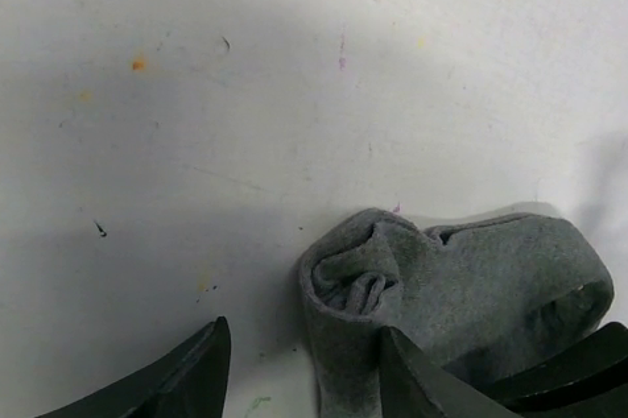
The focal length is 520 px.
The fingertips would draw level with the grey sock seen at [498, 293] after a forward move of 5 cm.
In the photo, the grey sock seen at [498, 293] is found to the right of the gripper.
